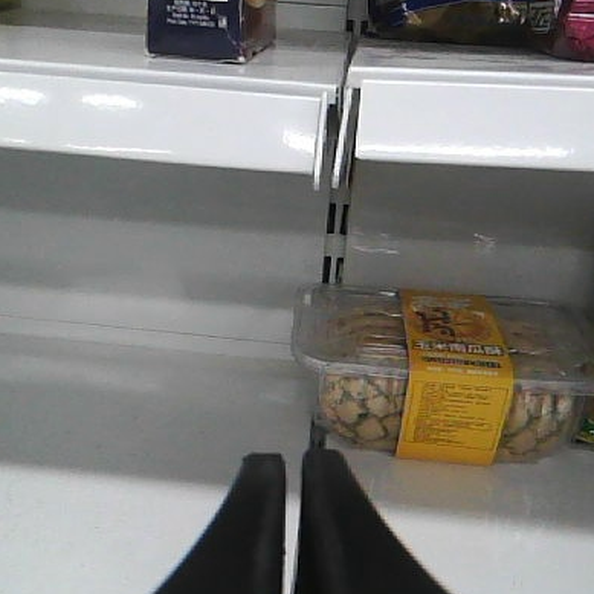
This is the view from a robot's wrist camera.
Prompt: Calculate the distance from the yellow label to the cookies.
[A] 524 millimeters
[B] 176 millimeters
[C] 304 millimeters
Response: [C] 304 millimeters

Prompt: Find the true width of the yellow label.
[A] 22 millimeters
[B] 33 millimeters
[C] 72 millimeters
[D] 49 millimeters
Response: [C] 72 millimeters

